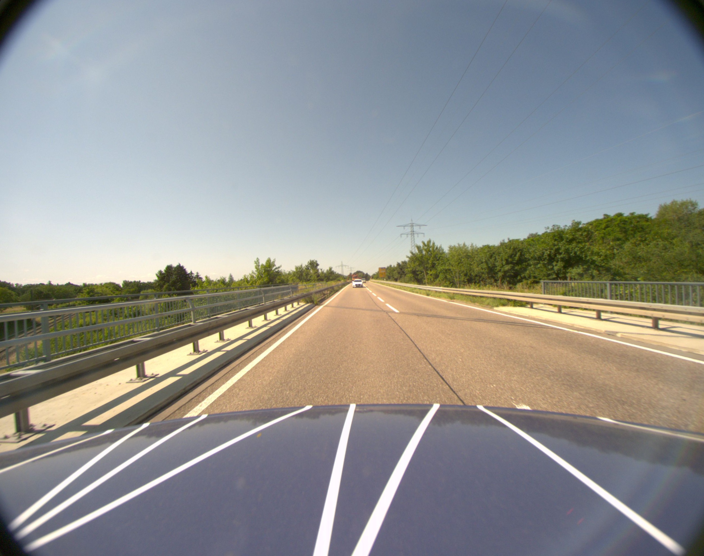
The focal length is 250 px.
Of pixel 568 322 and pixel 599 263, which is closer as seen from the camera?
pixel 568 322

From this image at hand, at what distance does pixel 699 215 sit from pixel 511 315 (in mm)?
93516

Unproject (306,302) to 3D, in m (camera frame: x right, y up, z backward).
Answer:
(-2.97, -1.36, -15.73)

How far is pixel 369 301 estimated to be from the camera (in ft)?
62.9

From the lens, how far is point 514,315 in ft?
32.2

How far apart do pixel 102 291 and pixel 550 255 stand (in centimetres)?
9976

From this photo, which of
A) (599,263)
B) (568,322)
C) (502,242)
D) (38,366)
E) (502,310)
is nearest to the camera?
(38,366)

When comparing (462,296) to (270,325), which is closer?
(270,325)

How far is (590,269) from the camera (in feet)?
52.1

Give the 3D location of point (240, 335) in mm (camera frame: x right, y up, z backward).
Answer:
(-3407, -1637, -7443)

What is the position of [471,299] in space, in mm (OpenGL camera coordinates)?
(7115, -1106, -14906)

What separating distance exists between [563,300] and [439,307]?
5588mm

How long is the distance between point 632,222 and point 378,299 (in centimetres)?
4706

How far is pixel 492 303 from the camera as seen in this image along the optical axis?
39.8ft

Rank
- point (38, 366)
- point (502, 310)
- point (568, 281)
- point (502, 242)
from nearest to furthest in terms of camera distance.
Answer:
point (38, 366) → point (502, 310) → point (568, 281) → point (502, 242)

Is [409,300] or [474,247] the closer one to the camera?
[409,300]

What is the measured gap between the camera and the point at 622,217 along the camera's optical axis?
117ft

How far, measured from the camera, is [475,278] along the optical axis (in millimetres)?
33199

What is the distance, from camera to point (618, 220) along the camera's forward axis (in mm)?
34332

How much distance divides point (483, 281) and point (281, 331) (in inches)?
1250

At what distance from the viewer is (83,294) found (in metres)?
68.0

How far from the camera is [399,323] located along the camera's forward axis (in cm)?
920

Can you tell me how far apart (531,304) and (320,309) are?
9.60 m
